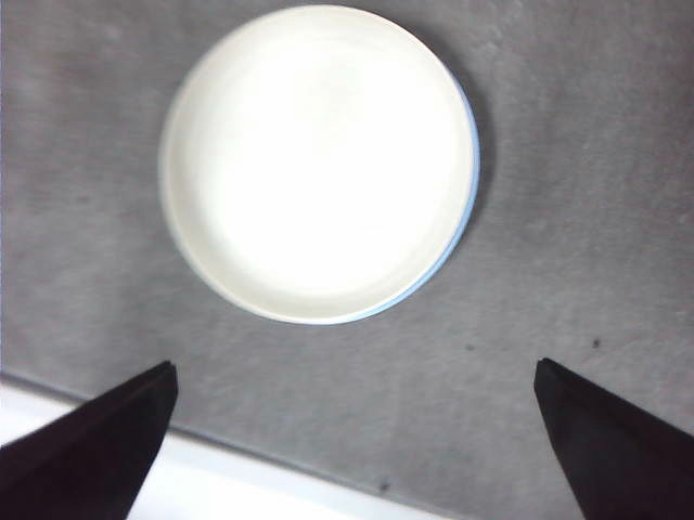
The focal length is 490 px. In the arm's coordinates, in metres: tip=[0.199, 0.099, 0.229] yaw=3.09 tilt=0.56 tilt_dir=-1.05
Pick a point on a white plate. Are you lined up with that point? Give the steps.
White plate: pixel (319, 156)
Going straight down, the gripper lands at: (456, 333)
Error right in the picture ≈ -0.093 m
Error up in the picture ≈ 0.120 m
Picture right, in the arm's axes = (cos(yaw), sin(yaw)) = (cos(3.09), sin(3.09)) = (-0.999, 0.052)
Picture up, in the arm's axes = (-sin(yaw), cos(yaw)) = (-0.052, -0.999)
Move = error right × picture right + error up × picture up = -0.093 × (-0.999, 0.052) + 0.120 × (-0.052, -0.999) = (0.087, -0.125) m
Goal = tip + move = (0.199, 0.099) + (0.087, -0.125) = (0.286, -0.026) m
Distance to move = √(0.087² + (-0.125)²) = 0.152 m
Lined up (within 0.02 m)? 0.152 ≥ 0.02, so no
